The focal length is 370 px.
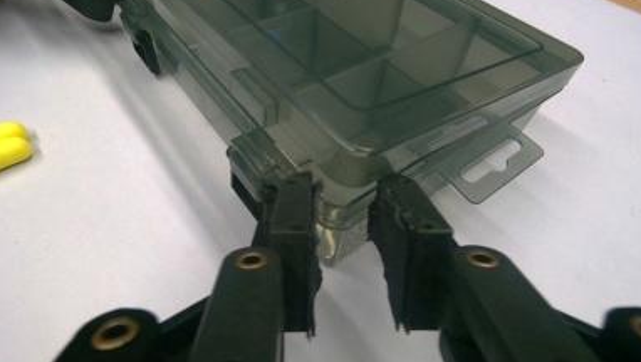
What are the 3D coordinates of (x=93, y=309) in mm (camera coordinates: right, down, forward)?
(-77, 44, 121)

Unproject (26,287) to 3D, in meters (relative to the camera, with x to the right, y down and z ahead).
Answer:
(-0.103, 0.037, 0.124)

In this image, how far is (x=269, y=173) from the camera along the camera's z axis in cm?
10.2

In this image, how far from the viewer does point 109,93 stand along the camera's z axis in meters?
0.189

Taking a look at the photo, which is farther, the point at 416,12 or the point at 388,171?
the point at 416,12

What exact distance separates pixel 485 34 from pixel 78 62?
0.719 ft

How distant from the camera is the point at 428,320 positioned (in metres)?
0.078

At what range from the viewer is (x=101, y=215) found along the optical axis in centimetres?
14.4

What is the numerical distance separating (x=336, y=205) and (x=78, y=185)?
12.2cm

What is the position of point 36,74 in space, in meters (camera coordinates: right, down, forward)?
(-0.157, -0.059, 0.195)

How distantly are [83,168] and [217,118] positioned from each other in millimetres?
63

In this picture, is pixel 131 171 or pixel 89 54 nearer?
pixel 131 171

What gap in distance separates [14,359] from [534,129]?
23.8 centimetres

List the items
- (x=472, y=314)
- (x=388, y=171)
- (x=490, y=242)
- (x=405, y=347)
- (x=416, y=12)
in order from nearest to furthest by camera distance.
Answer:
(x=472, y=314) < (x=388, y=171) < (x=405, y=347) < (x=490, y=242) < (x=416, y=12)

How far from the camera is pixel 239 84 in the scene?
0.123m

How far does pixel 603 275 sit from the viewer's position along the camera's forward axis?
0.142 meters

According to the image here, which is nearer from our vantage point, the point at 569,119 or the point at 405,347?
the point at 405,347

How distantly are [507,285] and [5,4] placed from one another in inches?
12.88

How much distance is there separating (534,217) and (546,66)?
0.204 ft

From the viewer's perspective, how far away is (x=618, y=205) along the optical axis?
16.5cm

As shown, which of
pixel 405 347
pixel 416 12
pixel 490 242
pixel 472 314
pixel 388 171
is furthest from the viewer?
pixel 416 12

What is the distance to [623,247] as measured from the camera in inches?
5.96

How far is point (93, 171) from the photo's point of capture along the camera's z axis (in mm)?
157
